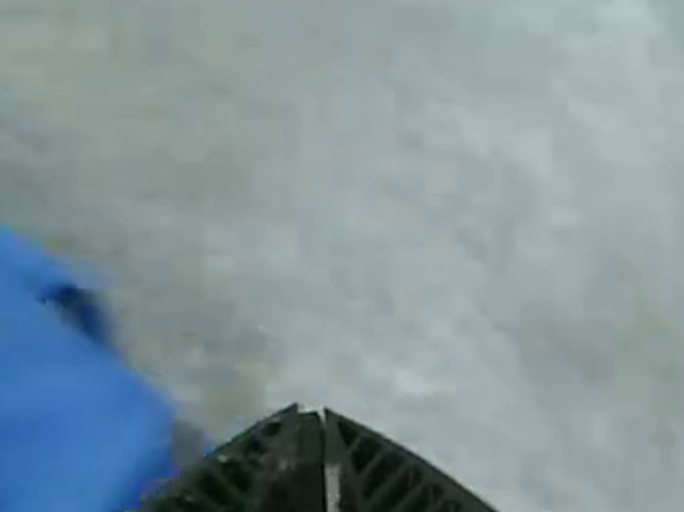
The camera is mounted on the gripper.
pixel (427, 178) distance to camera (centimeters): 20.0
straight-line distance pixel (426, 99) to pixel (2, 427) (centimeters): 10.8
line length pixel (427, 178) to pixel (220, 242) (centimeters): 4.8
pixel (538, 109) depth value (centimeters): 20.1
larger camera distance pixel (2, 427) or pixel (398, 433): pixel (398, 433)
